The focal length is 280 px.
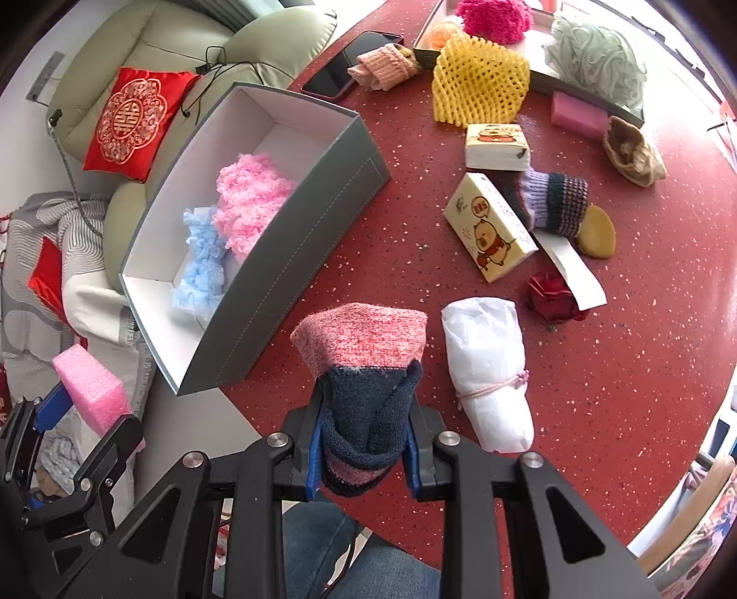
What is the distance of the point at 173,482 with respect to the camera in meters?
0.05

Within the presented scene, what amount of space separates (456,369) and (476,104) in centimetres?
26.6

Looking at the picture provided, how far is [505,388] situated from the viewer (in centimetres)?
17.5

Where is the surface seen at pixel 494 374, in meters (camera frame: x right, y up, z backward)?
(0.091, -0.041, -0.175)

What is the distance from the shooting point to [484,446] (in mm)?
181

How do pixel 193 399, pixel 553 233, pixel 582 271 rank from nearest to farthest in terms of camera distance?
1. pixel 582 271
2. pixel 553 233
3. pixel 193 399

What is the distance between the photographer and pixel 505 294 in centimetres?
22.0

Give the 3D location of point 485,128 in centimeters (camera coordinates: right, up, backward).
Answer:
(11.2, 16.8, -19.8)

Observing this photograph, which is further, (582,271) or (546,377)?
(546,377)

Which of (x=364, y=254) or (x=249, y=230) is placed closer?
(x=249, y=230)

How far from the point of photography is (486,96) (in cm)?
21.2

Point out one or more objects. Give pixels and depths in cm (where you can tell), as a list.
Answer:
- foam block (90,390)
- tray (594,99)
- red table (599,392): 18.4 cm

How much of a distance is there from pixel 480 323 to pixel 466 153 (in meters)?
0.13

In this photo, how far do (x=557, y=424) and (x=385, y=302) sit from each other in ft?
0.66

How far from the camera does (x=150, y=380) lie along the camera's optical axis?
0.97 metres

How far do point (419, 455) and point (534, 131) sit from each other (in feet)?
1.03

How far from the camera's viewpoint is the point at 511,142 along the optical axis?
16.7cm

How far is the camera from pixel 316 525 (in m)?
0.35
